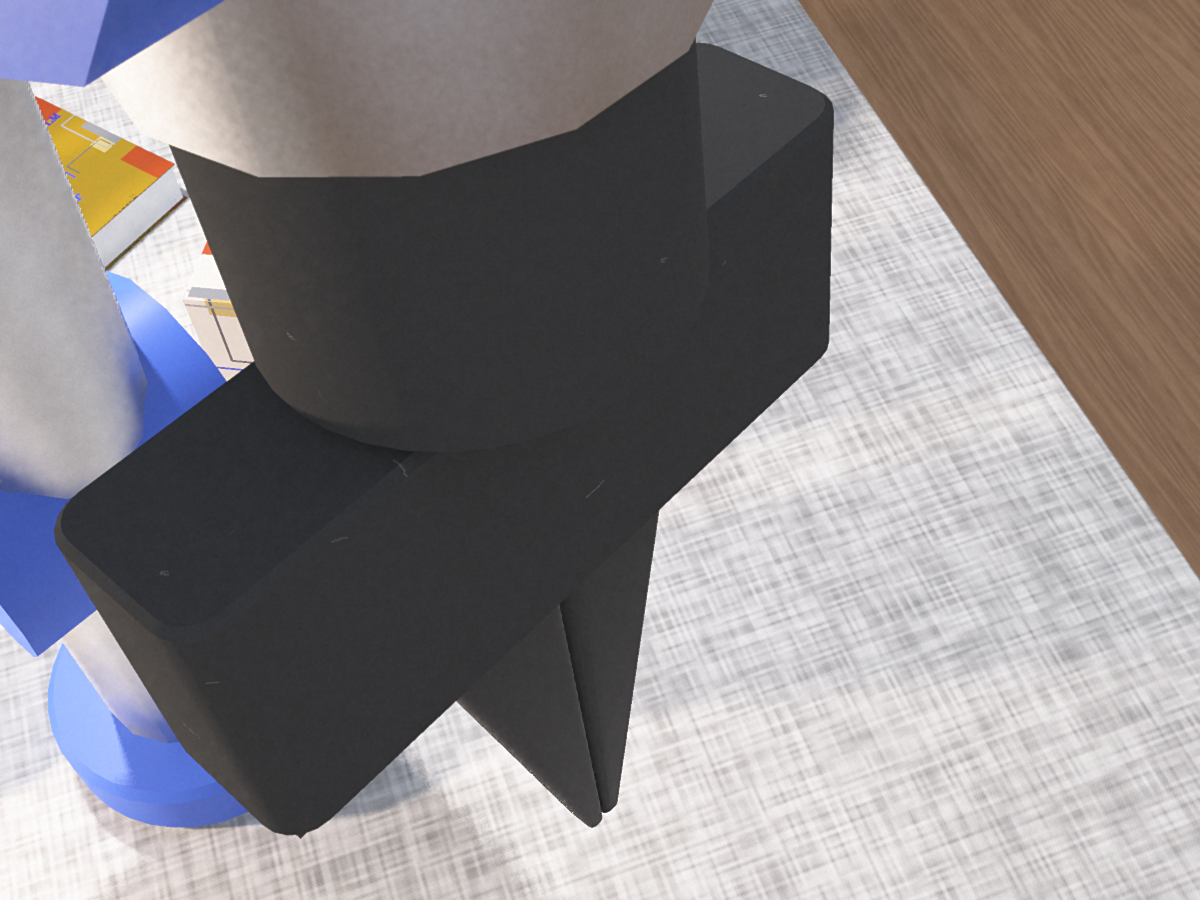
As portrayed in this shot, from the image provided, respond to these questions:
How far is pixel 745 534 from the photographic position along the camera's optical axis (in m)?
0.766

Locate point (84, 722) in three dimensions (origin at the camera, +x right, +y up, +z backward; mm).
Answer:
(-234, -124, -683)

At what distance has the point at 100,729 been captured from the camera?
0.680 m

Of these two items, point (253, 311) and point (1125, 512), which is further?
point (1125, 512)

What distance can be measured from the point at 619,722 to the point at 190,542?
0.143 metres

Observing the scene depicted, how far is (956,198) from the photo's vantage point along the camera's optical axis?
6.976 feet

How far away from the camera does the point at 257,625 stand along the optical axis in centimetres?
19.0

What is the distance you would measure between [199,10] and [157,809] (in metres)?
0.598

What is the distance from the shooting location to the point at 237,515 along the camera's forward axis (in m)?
0.196

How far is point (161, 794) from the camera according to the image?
661mm

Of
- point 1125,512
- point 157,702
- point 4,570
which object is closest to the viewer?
point 157,702

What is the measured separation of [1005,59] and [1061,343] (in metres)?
0.564

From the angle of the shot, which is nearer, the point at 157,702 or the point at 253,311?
the point at 253,311

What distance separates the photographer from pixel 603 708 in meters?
0.307

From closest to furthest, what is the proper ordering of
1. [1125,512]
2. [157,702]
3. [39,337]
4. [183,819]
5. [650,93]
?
[650,93] < [157,702] < [39,337] < [183,819] < [1125,512]

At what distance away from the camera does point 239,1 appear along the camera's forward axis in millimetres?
141

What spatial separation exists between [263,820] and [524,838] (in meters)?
0.469

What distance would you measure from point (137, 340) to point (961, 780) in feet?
1.335

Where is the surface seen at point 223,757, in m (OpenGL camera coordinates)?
(-0.053, -0.043, -0.210)

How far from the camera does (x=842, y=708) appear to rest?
0.707m

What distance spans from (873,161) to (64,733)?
22.21 inches

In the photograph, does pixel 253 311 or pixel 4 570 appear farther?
pixel 4 570

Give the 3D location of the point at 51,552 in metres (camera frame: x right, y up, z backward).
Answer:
(-0.188, -0.035, -0.517)
